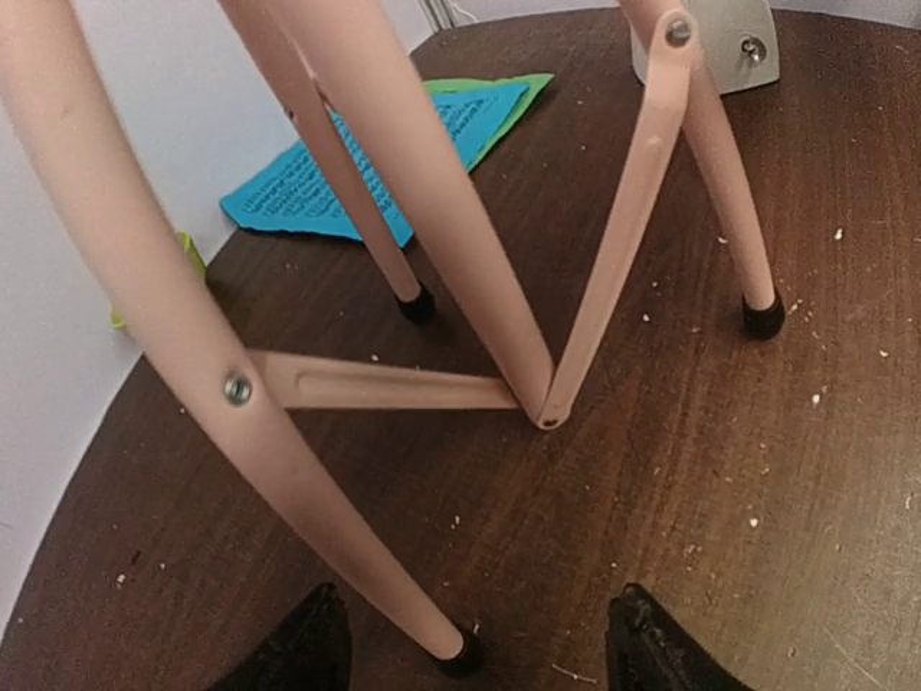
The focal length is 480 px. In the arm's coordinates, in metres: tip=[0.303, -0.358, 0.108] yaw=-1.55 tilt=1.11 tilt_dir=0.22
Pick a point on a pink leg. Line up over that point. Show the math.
Pink leg: at (241, 413)
Where the gripper would land: (567, 637)
Error right in the image ≈ -0.020 m
Error up in the image ≈ 0.022 m
Image right, in the arm's axes = (cos(yaw), sin(yaw)) = (cos(-1.55), sin(-1.55)) = (0.021, -1.000)
Image up, in the arm's axes = (-sin(yaw), cos(yaw)) = (1.000, 0.021)
Move = error right · image right + error up · image up = -0.020 · (0.021, -1.000) + 0.022 · (1.000, 0.021) = (0.022, 0.020) m
New position = tip + move = (0.303, -0.358) + (0.022, 0.020) = (0.325, -0.338) m
Distance to move = √(0.022² + 0.020²) = 0.030 m
Lined up already (within 0.02 m)? 0.030 ≥ 0.02, so no
